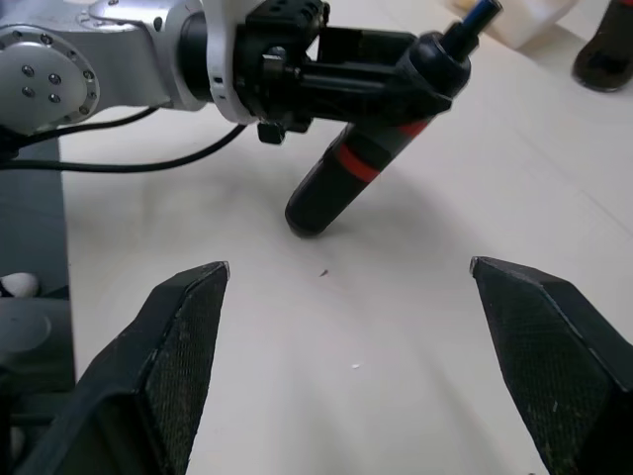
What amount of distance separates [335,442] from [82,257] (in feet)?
0.69

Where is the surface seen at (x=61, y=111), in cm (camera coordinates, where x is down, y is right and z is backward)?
(-6.9, -13.6, -21.1)

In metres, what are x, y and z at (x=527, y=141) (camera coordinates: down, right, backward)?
(-0.093, 0.209, -0.373)

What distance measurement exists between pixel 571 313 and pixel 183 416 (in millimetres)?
71

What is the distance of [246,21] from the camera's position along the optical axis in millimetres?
180

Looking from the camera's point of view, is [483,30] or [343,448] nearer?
[483,30]

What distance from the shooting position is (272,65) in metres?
0.18

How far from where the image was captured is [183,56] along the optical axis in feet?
0.65

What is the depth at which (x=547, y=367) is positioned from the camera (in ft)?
0.23

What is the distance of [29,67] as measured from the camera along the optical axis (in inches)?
7.68

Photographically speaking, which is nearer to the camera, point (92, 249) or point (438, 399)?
point (438, 399)

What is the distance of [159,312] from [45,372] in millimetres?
422

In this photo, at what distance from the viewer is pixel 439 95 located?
0.576ft

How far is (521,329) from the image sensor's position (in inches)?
3.13

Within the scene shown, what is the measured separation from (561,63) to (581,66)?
2.6cm

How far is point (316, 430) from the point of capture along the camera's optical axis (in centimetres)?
21.0

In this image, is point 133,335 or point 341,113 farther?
point 341,113
